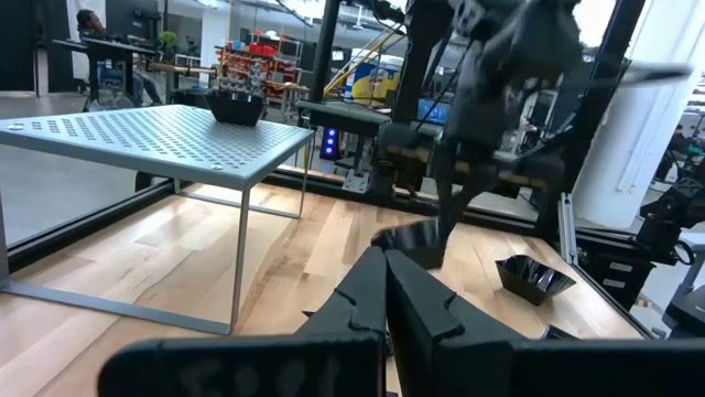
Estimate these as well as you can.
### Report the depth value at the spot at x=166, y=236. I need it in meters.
Roughly 0.442 meters.

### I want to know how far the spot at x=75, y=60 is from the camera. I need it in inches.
Roughly 123.5 inches.

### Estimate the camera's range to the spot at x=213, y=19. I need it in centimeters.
Roughly 306.3 centimeters.

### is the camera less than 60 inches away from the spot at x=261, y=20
No.

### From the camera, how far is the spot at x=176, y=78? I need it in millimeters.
Roughly 3027 millimeters.

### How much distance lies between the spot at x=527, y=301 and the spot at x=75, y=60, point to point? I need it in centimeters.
Roughly 405.8 centimeters.

